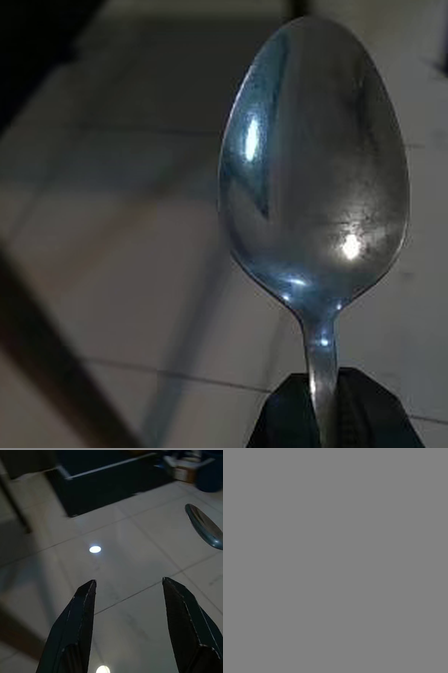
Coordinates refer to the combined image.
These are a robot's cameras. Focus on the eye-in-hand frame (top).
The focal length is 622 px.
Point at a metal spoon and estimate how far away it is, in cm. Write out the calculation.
Pixel: (316, 185)
Edges: (229, 242), (405, 234)
Size in pixels = √((405 − 229)² + (242 − 234)²) = 176 px
Physical size ≈ 3.6 cm
Depth = focal length × physical size / size in pixels = 622 × 3.6 / 176 = 12.7 cm
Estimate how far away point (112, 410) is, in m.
0.69
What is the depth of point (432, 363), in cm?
85.9
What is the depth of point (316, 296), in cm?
12.2
